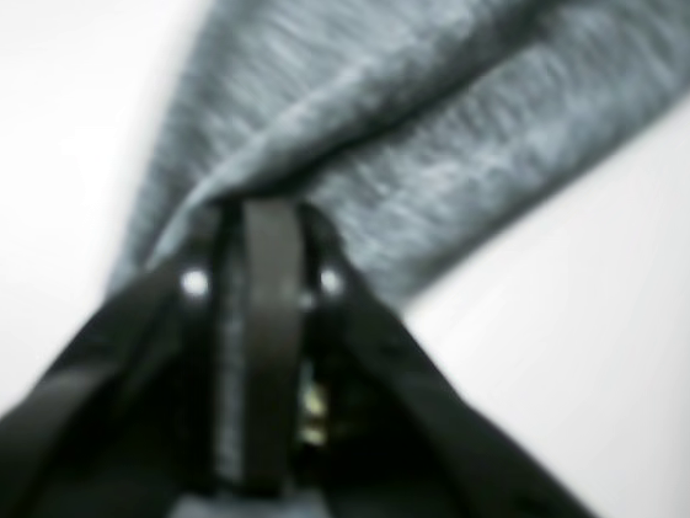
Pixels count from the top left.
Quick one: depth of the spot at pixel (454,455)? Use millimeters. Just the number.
68

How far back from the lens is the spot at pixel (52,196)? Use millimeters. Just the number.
109

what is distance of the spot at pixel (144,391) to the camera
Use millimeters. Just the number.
80

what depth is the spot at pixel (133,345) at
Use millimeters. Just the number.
81

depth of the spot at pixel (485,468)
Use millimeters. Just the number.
68

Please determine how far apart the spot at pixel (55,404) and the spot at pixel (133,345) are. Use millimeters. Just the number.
15

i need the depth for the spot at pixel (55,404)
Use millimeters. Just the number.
68

